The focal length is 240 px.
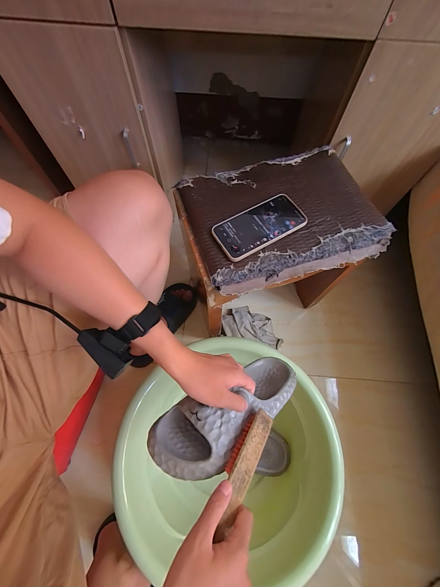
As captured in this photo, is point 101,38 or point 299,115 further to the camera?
point 299,115

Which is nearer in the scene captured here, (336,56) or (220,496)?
(220,496)

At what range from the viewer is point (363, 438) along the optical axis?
664mm

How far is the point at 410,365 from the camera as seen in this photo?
743 millimetres

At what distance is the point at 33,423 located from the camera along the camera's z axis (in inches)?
13.32

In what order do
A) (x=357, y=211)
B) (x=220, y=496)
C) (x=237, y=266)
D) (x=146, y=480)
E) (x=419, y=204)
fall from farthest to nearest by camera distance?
(x=419, y=204), (x=146, y=480), (x=357, y=211), (x=237, y=266), (x=220, y=496)

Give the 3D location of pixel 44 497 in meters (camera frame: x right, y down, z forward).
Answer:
(-0.247, 0.287, 0.330)

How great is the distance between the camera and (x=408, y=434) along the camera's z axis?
66.3 centimetres

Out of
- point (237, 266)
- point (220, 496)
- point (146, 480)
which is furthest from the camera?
point (146, 480)

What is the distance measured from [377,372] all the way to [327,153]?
2.157ft

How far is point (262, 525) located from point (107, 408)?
50.2cm

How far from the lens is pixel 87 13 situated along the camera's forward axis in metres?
0.433

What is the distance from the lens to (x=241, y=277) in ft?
1.324

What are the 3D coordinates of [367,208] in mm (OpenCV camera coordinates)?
(284, -162, 452)

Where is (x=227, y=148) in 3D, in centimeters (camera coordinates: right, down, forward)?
(3.8, -78.3, 127.4)

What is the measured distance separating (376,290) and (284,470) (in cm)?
65.2

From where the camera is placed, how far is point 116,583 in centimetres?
43.1

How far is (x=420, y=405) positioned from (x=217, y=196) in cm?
81.8

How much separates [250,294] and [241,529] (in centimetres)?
63.5

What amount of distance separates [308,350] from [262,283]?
1.453ft

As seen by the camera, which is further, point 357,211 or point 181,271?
point 181,271

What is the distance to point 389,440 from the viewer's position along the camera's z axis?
65.9 cm

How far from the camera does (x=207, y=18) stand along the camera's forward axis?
427 mm
